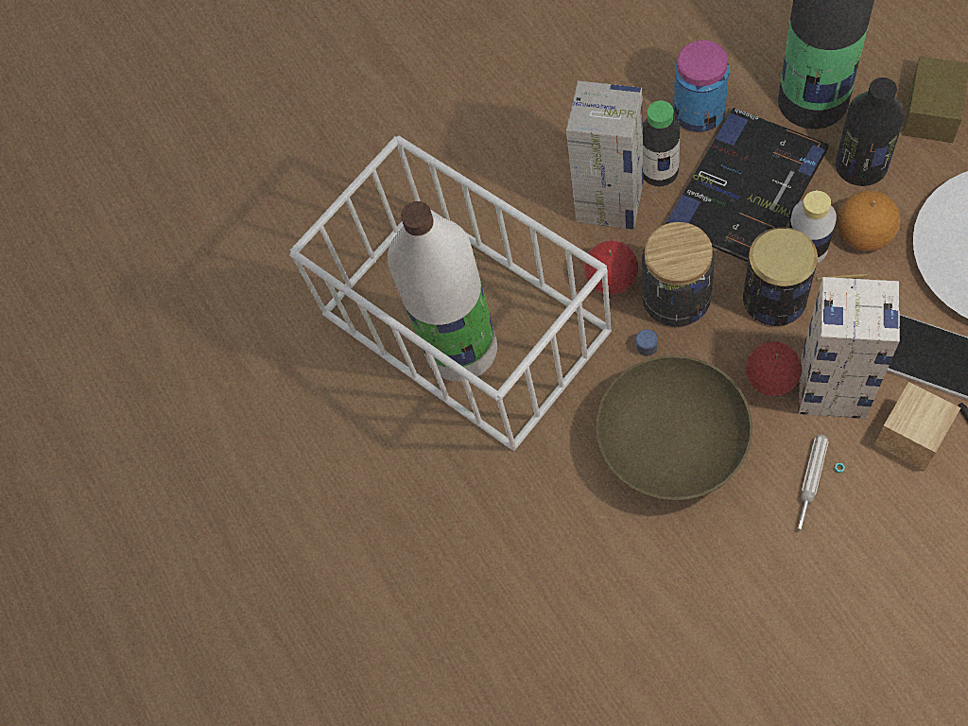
Input: Where along the depth axis is the block located at (x=936, y=99), counting from the camera? Measure in m. Use a full sentence.
Output: In camera coordinates, the block located at (x=936, y=99) has a depth of 1.47 m.
Input: Depth of the surface at (x=46, y=265) from the viewer? Measure in m. Use a full sentence.
Output: The surface at (x=46, y=265) lies at roughly 1.59 m from the camera.
Input: Quick one: the bottle located at (x=442, y=289) or the surface at (x=717, y=166), which is farther out from the camera? Use a full sentence.
Output: Between the surface at (x=717, y=166) and the bottle located at (x=442, y=289), the greater distance from the camera belongs to the surface at (x=717, y=166).
